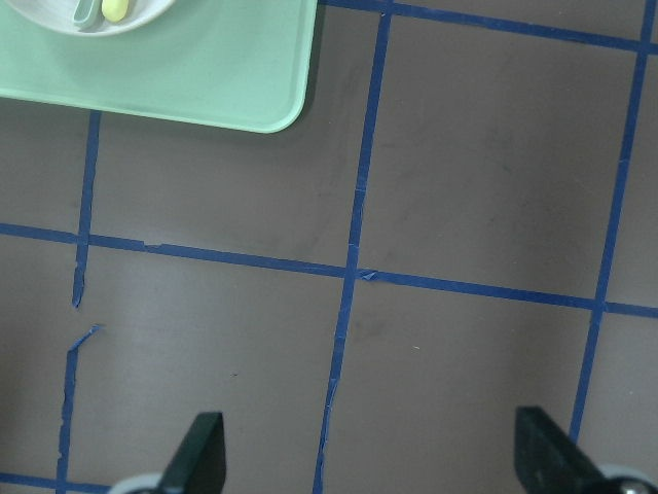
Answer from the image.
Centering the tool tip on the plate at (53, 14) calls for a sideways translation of two hundred fifty-six millimetres left.
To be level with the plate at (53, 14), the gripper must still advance two hundred seventy-five millimetres.
